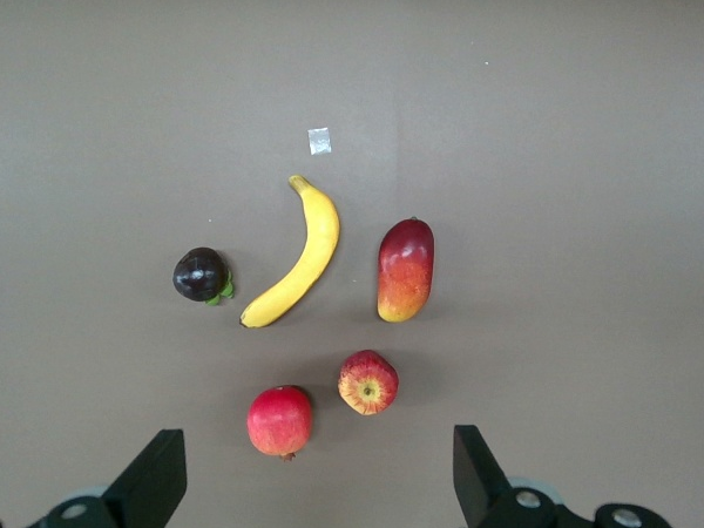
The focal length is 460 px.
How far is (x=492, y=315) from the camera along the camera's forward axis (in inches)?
22.22

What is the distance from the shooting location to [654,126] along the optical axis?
1.762ft

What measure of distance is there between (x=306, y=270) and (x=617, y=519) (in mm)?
443

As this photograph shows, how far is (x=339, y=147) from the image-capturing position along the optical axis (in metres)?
0.54

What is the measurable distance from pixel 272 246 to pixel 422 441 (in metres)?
0.32

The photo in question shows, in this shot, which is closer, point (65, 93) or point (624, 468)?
point (65, 93)

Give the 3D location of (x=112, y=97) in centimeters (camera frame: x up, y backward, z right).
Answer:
(19.7, -53.5, -28.5)

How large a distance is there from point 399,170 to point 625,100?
0.28 metres

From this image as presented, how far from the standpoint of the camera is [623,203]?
548 mm

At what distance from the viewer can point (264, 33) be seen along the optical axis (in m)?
0.53

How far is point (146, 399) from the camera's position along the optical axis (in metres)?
0.58

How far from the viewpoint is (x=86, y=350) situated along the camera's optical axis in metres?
0.57

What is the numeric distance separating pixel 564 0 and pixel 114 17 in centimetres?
52.2

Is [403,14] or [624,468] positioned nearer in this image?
[403,14]

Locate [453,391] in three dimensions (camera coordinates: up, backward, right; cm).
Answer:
(-16.2, -57.7, 12.9)

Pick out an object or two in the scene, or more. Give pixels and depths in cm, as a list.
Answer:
- apple [369, 381]: 51.4 cm
- banana [316, 257]: 52.3 cm

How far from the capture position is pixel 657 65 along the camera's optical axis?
1.736 feet
